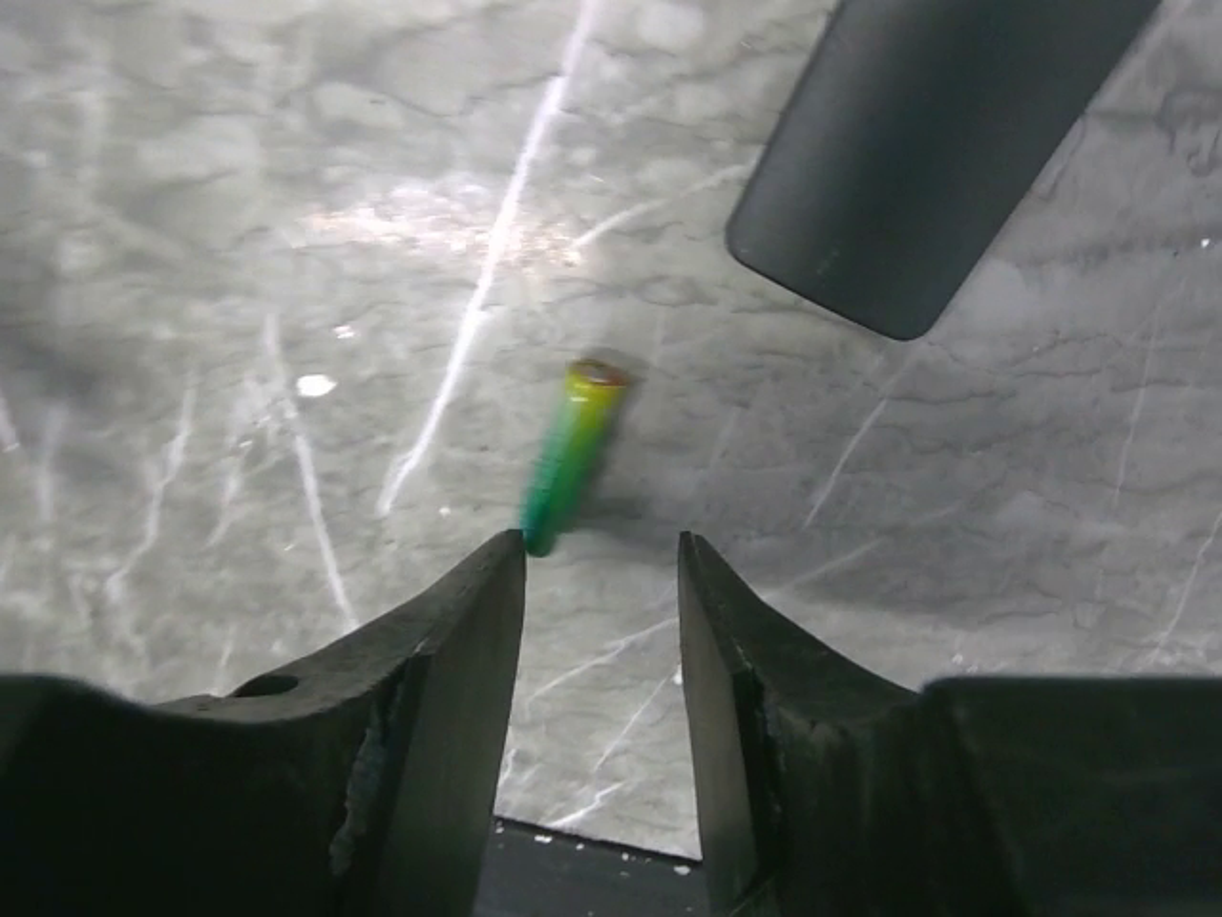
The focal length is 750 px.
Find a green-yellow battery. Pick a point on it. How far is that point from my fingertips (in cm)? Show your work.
Where the fingertips would meet: pixel (597, 548), depth ~ 14.9 cm
Green-yellow battery: pixel (596, 386), depth ~ 14.2 cm
Forward = object depth - fingertip depth = 14.2 - 14.9 = -0.7 cm
Right of the fingertips ~ 0.0 cm
Down from the fingertips ~ -3.1 cm
Distance = sqrt(forward**2 + right**2 + down**2) = sqrt((-0.7)**2 + 0.0**2 + (-3.1)**2) = 3.2 cm
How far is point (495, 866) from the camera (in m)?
0.231
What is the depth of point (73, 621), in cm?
21.2
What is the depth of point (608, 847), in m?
0.217
